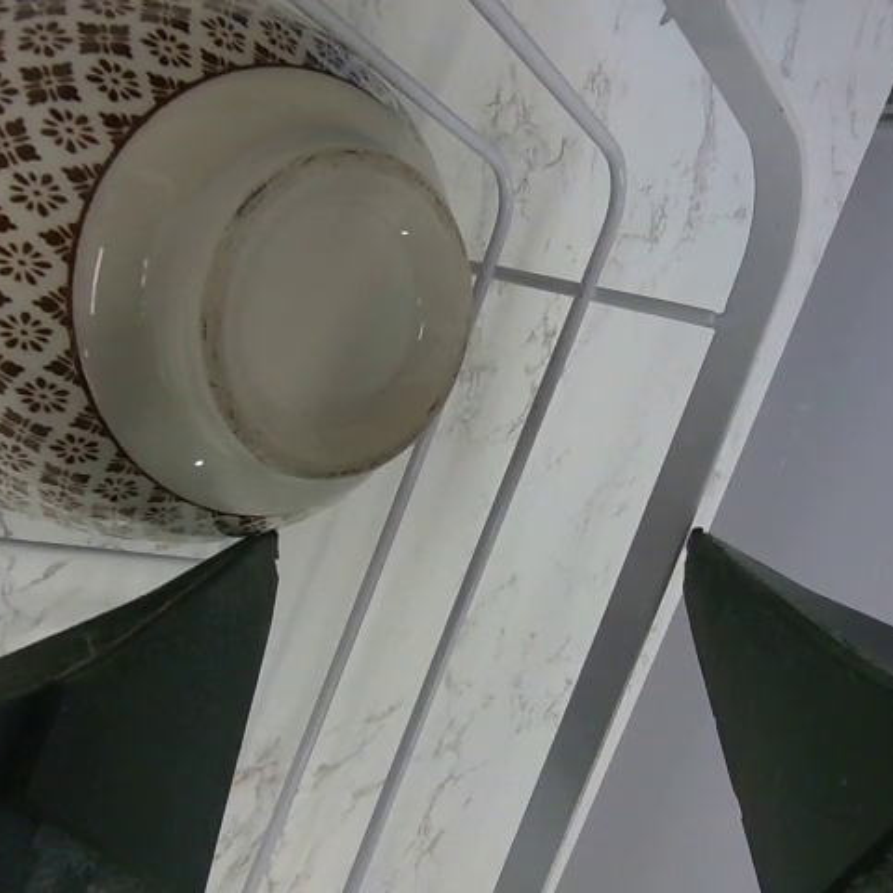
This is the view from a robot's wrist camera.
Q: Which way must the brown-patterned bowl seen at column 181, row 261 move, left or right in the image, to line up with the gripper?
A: right
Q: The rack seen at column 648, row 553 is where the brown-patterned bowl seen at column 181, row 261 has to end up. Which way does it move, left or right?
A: right
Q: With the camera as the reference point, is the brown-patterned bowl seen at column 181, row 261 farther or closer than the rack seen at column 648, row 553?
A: closer
